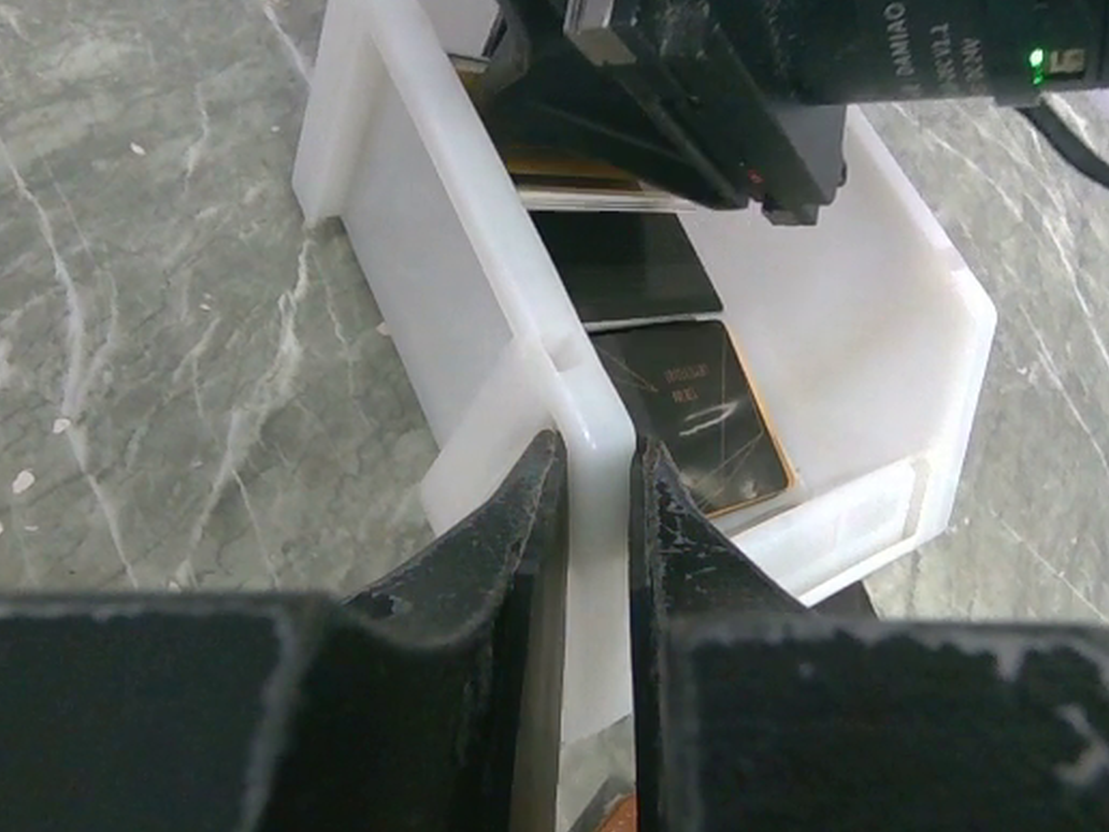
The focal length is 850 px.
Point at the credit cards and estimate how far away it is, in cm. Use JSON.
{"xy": [697, 407], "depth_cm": 23.1}
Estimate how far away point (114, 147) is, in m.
0.21
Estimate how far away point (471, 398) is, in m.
0.19
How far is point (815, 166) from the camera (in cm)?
15.5
